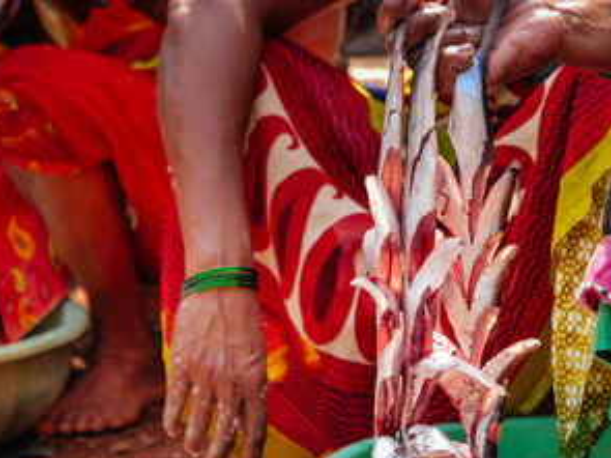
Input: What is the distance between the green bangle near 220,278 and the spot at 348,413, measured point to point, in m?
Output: About 0.21 meters.
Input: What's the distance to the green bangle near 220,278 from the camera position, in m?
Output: It's about 1.54 meters away.
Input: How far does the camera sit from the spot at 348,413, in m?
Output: About 1.67 meters.
